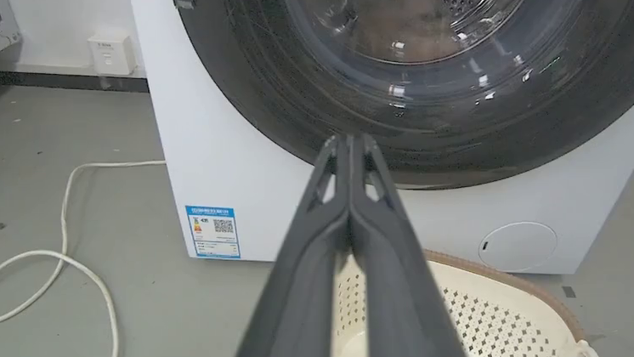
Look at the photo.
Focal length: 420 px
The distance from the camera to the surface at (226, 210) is 0.613 metres.
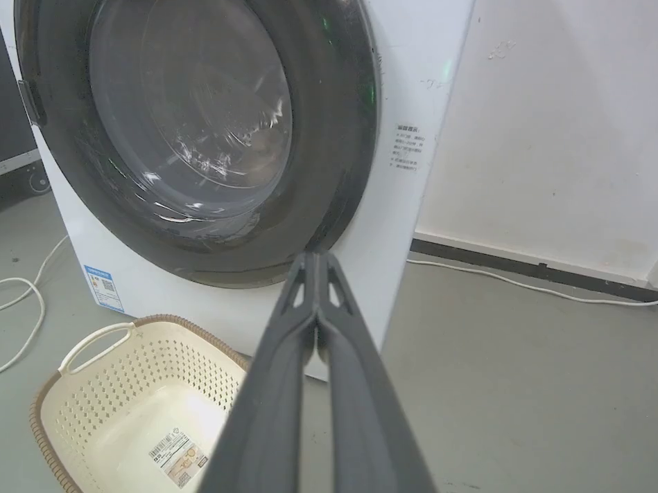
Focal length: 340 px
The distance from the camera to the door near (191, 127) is 0.473 metres.
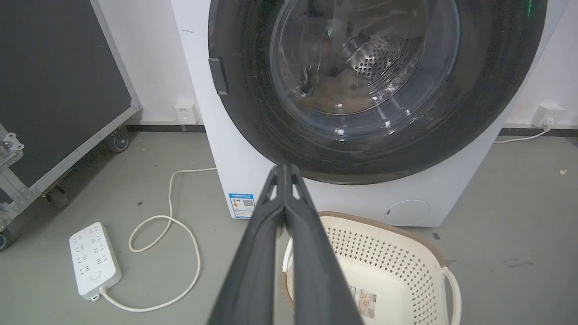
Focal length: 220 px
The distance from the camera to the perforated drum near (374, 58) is 0.402 metres.
